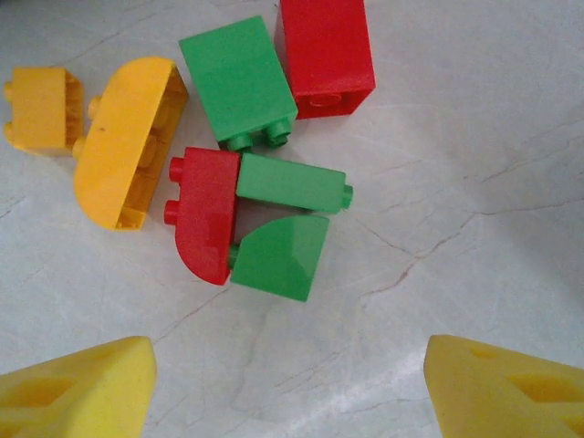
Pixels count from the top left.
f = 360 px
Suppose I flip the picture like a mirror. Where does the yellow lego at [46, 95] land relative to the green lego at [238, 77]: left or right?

right

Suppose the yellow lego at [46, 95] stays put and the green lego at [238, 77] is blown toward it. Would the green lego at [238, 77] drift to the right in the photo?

no

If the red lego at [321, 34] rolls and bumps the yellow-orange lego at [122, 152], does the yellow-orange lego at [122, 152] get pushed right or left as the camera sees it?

left

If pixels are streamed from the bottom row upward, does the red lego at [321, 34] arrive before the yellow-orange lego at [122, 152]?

no

